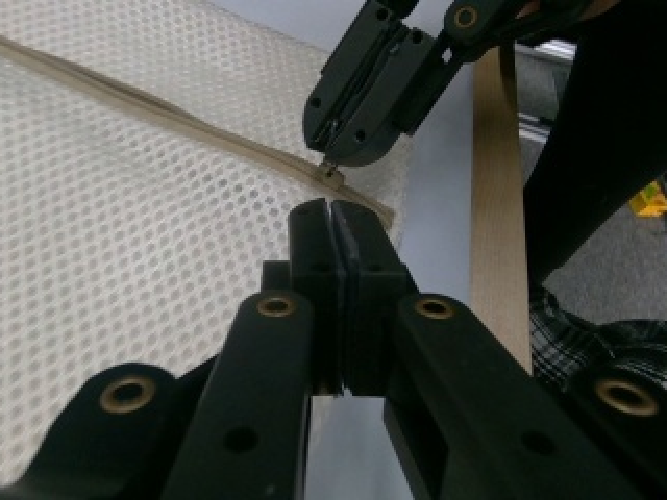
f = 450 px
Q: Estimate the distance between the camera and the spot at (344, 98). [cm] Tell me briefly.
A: 12.7 cm from the camera.
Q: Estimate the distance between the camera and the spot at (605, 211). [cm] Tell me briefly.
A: 36.9 cm from the camera.
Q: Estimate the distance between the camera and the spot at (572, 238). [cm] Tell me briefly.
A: 40.2 cm from the camera.
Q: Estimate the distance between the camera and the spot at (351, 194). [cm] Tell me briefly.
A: 15.5 cm from the camera.
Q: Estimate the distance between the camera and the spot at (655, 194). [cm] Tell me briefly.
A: 116.5 cm from the camera.
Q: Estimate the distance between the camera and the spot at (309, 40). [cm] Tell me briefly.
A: 19.8 cm from the camera.
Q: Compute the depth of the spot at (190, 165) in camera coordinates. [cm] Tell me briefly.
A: Around 14.2 cm.
